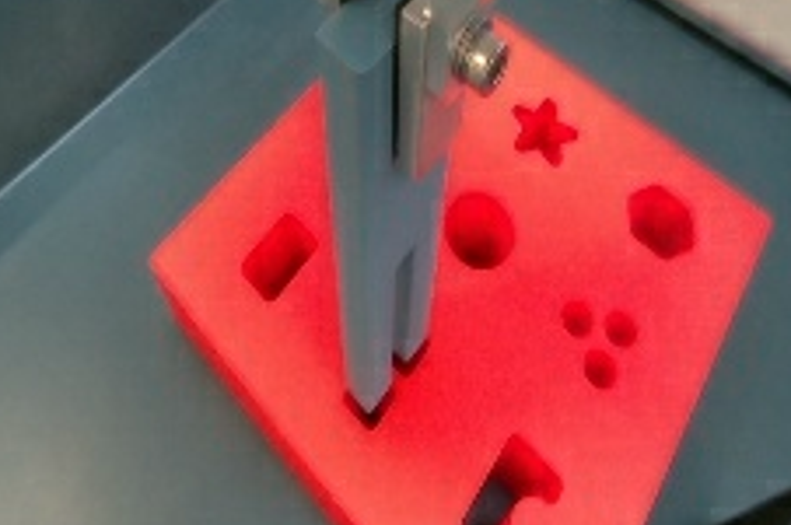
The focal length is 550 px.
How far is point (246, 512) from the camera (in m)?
0.267
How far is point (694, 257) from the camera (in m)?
0.273
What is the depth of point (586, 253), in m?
0.273
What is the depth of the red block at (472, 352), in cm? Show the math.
True span ≈ 23.7 cm
Edge pixels: (324, 501), (678, 147)
Span in pixels = √((678 − 324)² + (501 − 147)²) = 501 px
Depth = focal length × true span / span in pixels = 550 × 23.7 / 501 = 26.0 cm
